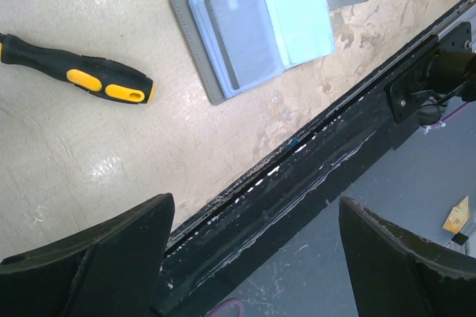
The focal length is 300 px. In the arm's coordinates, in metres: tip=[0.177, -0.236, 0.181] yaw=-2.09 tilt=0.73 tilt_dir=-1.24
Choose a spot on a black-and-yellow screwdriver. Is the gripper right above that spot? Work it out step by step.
Black-and-yellow screwdriver: pixel (75, 68)
Spot straight below the gripper: (169, 128)
Error right in the picture ~ -0.068 m
Error up in the picture ~ 0.058 m
Picture right, in the arm's axes = (cos(yaw), sin(yaw)) = (cos(-2.09), sin(-2.09)) = (-0.496, -0.868)
Picture up, in the arm's axes = (-sin(yaw), cos(yaw)) = (0.868, -0.496)
Move = error right * picture right + error up * picture up = -0.068 * (-0.496, -0.868) + 0.058 * (0.868, -0.496) = (0.084, 0.030) m
Goal = tip + move = (0.177, -0.236) + (0.084, 0.030) = (0.261, -0.206) m
Distance to move = sqrt(0.084**2 + 0.030**2) = 0.089 m
Lined up (within 0.02 m)? 0.089 >= 0.02, so no
